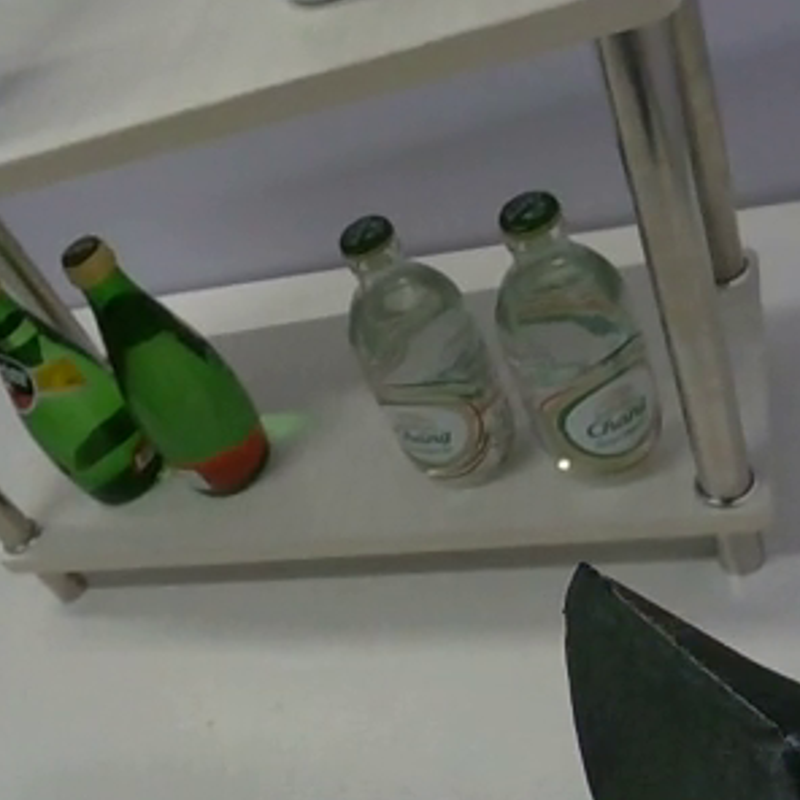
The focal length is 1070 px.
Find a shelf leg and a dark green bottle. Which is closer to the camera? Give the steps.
Shelf leg: pixel (633, 55), depth ≈ 35.8 cm
Dark green bottle: pixel (63, 390), depth ≈ 64.8 cm
Compare the depths: 35.8 < 64.8
Answer: shelf leg
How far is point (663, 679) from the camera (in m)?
0.108
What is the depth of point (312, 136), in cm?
80.0
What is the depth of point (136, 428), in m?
0.690
